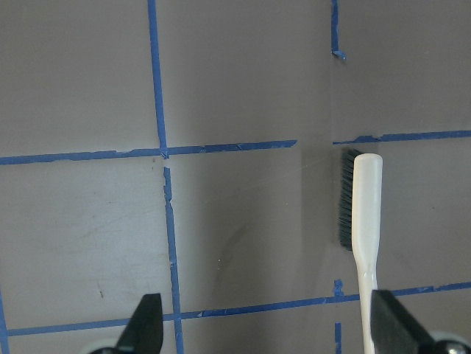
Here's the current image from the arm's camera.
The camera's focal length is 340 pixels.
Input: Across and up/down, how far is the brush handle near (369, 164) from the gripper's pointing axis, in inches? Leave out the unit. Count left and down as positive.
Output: -6.2, -1.7
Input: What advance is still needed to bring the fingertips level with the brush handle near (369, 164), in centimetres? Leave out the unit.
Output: 29.4
